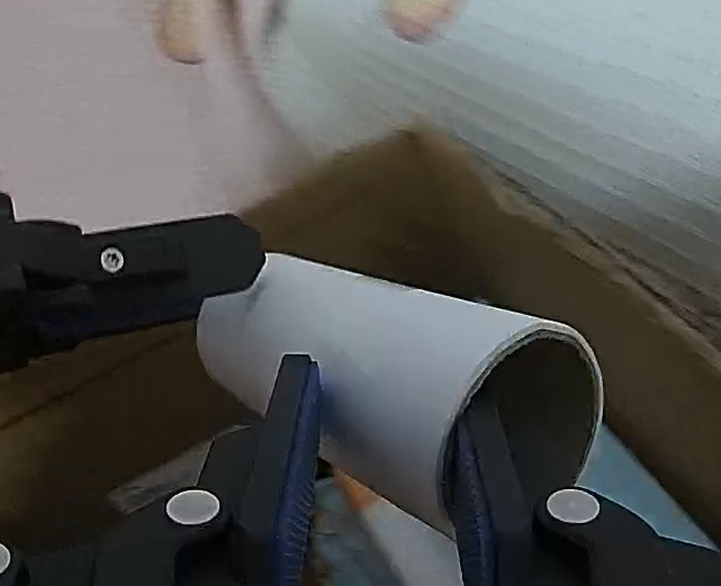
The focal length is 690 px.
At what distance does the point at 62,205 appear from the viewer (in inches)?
18.23

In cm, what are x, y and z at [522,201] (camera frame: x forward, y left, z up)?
(21.7, -5.2, 2.8)

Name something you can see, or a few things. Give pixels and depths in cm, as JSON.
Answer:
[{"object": "cardboard box", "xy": [605, 299], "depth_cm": 19.3}, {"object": "white tube", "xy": [403, 367], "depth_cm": 11.5}]

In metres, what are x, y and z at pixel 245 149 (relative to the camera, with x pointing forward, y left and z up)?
(0.455, 0.078, 0.096)

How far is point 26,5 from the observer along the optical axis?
0.411 m

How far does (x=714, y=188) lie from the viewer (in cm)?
17.8

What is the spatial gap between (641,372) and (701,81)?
8.7 cm

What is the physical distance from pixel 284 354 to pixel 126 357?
0.170 meters

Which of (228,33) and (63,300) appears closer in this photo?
(63,300)

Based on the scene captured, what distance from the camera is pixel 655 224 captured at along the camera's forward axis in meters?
0.200

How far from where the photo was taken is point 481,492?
0.092 m

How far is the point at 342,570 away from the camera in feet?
0.861

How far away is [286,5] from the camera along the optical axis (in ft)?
1.137

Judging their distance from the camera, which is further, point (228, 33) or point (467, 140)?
point (228, 33)

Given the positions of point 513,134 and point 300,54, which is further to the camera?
point 300,54

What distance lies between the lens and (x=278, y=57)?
1.213 ft

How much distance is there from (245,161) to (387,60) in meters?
0.194

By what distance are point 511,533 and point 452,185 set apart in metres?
0.182
